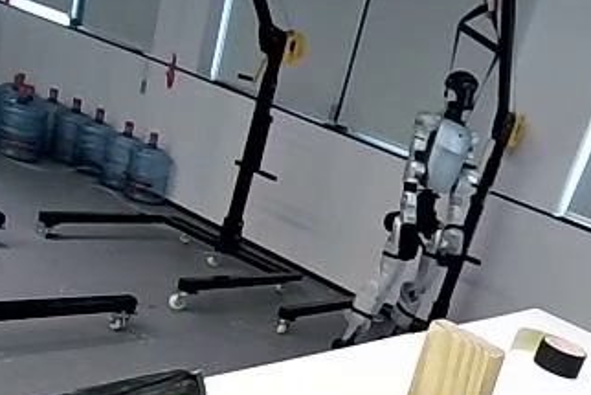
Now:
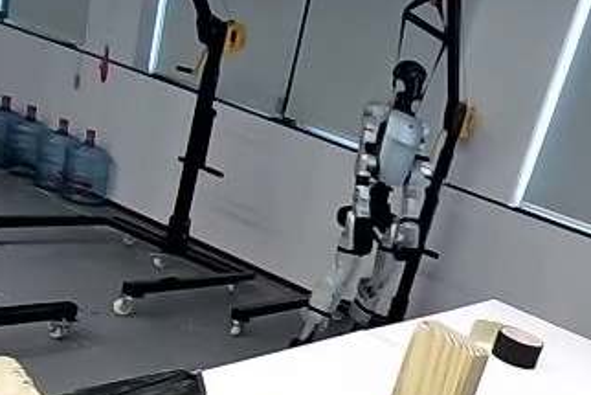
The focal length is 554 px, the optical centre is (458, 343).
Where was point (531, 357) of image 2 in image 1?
[573, 367]
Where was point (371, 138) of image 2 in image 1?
[421, 146]
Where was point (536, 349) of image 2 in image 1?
[579, 360]
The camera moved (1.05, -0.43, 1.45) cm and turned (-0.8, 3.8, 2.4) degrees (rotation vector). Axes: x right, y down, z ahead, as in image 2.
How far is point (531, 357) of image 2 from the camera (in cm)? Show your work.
Match in image 1: (573, 367)
Lens distortion: small
Without the rotation = (573, 367) rotated by (0.8, -3.8, -2.4) degrees = (536, 355)
Shift in x = 536 - 531 = 5 px, too small to triangulate
Estimated depth ~ 99.9 cm
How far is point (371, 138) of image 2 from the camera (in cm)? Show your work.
Match in image 1: (421, 146)
Lens distortion: small
Without the rotation = (421, 146) rotated by (0.8, -3.8, -2.4) degrees = (375, 138)
Shift in x = 375 - 371 = 4 px, too small to triangulate
Estimated depth ~ 200.2 cm
